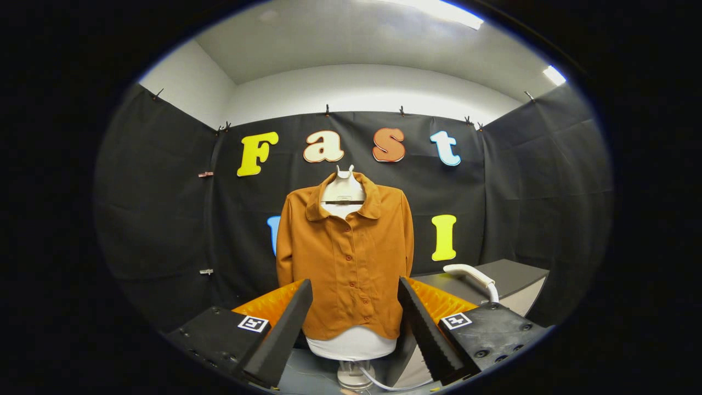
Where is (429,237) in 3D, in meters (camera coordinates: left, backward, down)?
(-0.432, -0.960, 0.212)

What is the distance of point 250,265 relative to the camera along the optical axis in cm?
85.4

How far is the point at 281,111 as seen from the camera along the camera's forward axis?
1029mm

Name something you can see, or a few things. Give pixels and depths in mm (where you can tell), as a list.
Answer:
- pale dress form (351, 345)
- grey bench (521, 277)
- shirt (346, 258): 501 mm

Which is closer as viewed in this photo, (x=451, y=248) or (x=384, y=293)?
(x=384, y=293)

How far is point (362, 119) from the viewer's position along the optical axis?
1.027 meters

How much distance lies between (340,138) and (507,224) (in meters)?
1.233

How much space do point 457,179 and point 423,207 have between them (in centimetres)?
33.0

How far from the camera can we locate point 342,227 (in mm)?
516

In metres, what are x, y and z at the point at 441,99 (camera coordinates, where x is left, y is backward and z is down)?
(-0.737, -1.134, -1.025)

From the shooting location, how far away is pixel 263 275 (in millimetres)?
856

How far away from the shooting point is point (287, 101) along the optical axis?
1048 mm

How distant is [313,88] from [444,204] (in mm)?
1346

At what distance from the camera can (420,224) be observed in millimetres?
969

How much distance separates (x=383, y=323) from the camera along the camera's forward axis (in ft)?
1.428

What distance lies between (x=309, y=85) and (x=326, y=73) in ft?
0.755

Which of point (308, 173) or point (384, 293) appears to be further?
point (308, 173)
